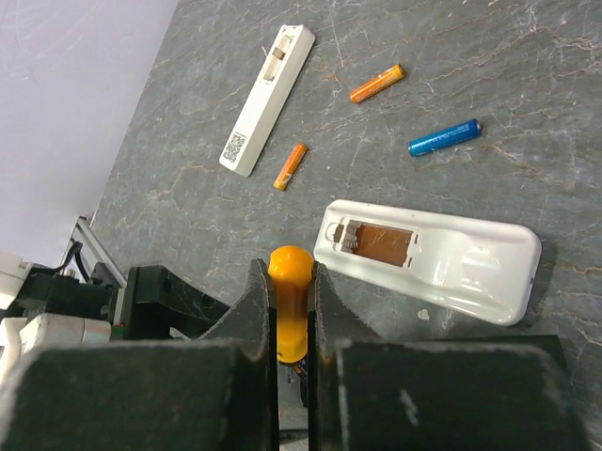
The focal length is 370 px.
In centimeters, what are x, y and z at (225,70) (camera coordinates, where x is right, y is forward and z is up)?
(-9.2, 45.7, 19.4)

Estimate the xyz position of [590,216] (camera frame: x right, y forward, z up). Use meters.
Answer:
(0.135, 0.169, 0.004)

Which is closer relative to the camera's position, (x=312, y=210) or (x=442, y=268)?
(x=442, y=268)

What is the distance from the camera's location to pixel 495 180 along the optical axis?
0.202 meters

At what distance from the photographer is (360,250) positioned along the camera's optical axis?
0.765 feet

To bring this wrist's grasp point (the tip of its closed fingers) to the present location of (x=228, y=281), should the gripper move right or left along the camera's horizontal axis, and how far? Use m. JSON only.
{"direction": "left", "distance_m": 0.064}

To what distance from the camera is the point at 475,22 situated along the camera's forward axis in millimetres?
235

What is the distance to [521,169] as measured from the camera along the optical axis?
7.64 inches

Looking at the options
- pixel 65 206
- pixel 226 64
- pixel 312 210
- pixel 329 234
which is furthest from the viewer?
pixel 65 206

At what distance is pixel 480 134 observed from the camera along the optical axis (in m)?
0.214

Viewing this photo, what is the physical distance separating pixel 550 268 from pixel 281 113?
260mm

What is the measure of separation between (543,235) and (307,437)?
0.574 ft

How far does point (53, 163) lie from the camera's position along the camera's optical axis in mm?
665

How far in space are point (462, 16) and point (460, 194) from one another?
5.00 inches

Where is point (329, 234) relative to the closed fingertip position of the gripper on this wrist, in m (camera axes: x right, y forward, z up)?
(0.023, 0.097, 0.013)

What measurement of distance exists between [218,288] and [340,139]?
178 mm

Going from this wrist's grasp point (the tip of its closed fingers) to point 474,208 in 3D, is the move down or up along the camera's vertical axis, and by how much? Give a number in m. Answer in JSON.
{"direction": "up", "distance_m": 0.028}

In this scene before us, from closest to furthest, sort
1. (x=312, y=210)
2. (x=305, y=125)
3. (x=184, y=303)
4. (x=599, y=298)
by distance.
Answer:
(x=599, y=298), (x=184, y=303), (x=312, y=210), (x=305, y=125)

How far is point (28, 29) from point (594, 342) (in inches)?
31.67

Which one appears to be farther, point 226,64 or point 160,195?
point 160,195

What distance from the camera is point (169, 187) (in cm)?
47.8

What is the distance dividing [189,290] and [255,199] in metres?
0.151

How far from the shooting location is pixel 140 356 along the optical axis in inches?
1.34

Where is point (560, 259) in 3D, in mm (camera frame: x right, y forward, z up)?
(123, 172, -16)

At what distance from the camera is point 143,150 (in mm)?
578

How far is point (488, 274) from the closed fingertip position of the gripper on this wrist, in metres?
0.096

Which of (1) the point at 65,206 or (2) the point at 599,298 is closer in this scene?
(2) the point at 599,298
